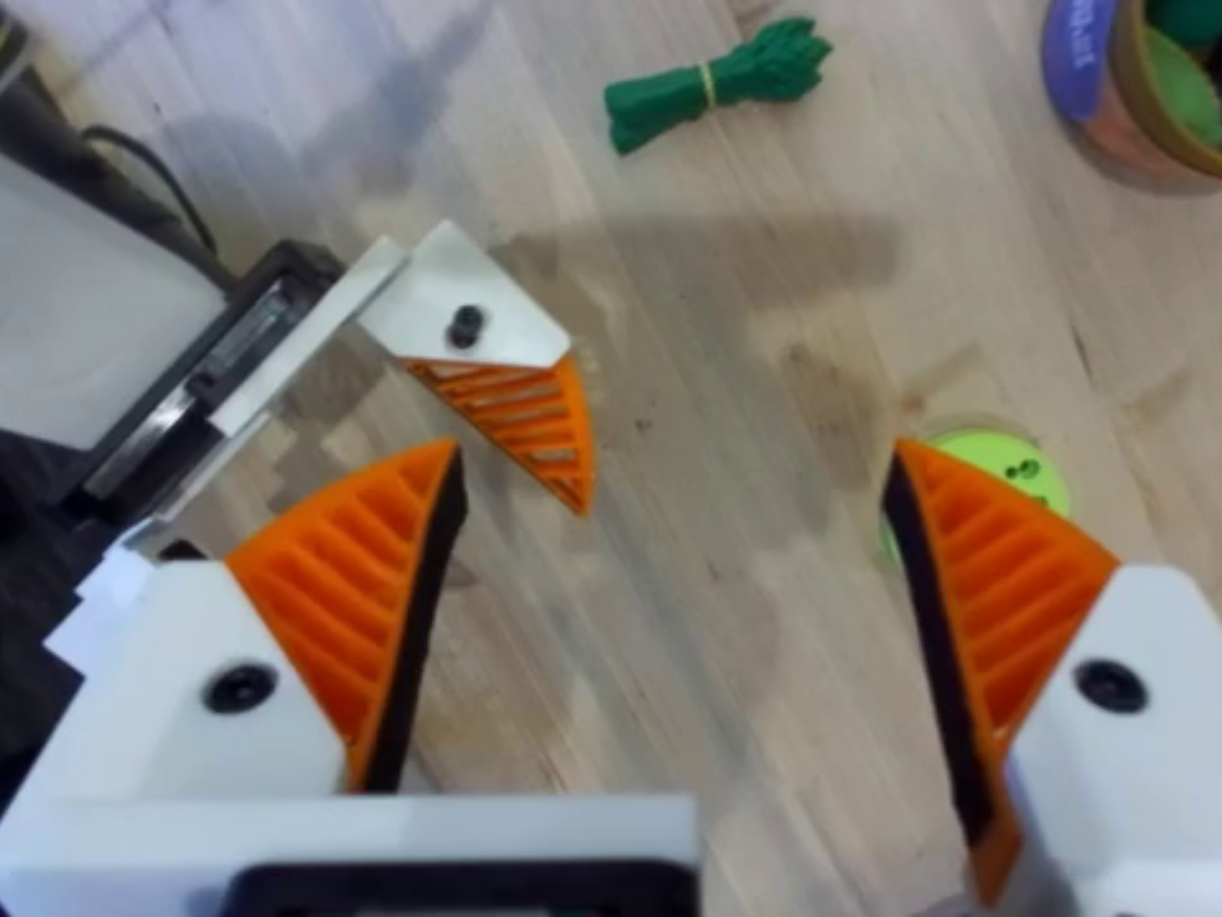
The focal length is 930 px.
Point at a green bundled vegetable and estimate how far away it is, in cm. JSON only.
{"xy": [716, 75], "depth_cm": 41.4}
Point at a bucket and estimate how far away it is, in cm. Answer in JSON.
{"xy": [1151, 115], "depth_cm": 36.1}
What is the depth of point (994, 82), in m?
0.438
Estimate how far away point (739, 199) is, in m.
0.447
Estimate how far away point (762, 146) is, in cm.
44.1
